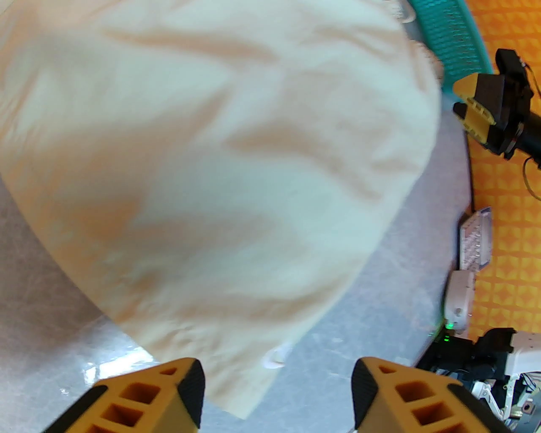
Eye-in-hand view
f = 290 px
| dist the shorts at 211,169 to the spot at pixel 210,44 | 7.3cm |
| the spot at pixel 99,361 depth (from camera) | 10.2cm |
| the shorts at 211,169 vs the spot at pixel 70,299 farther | the shorts at 211,169 |
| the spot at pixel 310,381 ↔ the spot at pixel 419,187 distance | 24.3cm |
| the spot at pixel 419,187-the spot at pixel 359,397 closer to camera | the spot at pixel 359,397 |
